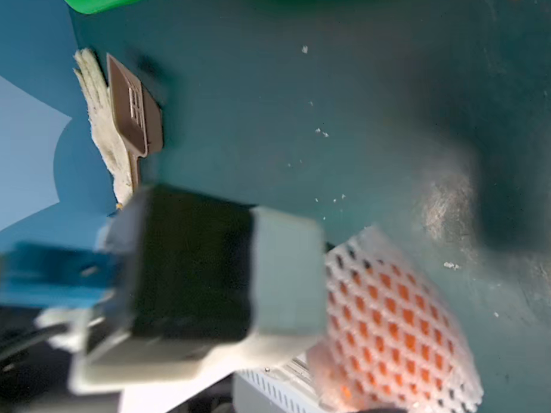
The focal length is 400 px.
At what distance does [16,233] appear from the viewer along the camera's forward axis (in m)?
0.780

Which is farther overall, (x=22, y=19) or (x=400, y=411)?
(x=22, y=19)

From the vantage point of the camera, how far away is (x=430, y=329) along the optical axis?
157 mm

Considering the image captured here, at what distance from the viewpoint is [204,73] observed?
448mm

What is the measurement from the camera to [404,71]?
25.2 centimetres

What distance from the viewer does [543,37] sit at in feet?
0.583

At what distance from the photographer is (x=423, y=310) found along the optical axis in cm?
15.8

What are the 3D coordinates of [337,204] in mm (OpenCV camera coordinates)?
(54, -2, 338)

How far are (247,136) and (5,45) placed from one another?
1.527ft

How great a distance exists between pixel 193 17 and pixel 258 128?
0.417ft

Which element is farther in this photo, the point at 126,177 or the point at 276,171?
the point at 126,177

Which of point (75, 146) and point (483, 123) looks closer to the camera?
point (483, 123)

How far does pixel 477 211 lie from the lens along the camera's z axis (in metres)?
0.233

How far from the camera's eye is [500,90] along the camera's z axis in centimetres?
20.2

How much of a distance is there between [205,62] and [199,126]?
0.070 metres

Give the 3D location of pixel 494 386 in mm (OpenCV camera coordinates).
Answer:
(154, 121, 256)

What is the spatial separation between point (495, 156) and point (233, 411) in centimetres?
19.2

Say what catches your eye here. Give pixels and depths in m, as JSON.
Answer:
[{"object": "orange", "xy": [392, 320], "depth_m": 0.157}]
